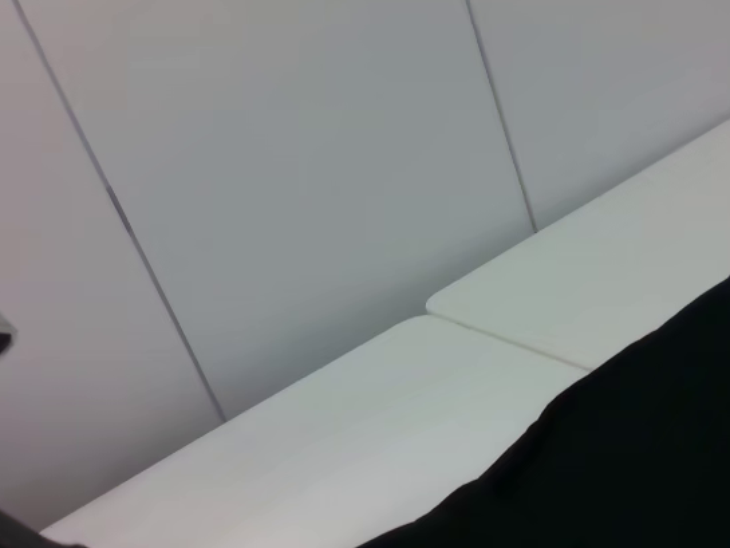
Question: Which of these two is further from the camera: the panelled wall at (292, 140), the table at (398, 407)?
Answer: panelled wall

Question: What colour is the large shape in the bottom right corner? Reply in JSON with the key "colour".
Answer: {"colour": "black"}

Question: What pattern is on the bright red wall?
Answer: The wall isn't red; it's plain pale grey.

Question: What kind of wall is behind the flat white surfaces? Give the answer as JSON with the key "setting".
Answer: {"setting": "a pale grey wall made of panels"}

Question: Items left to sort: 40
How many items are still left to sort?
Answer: 40 items

